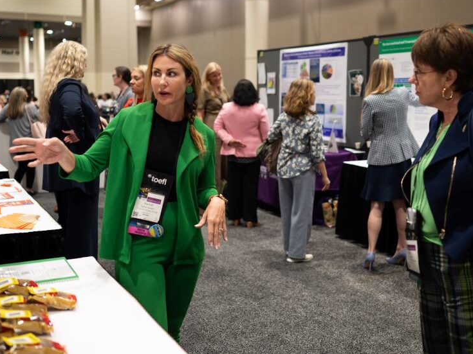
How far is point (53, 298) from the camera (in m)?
1.520
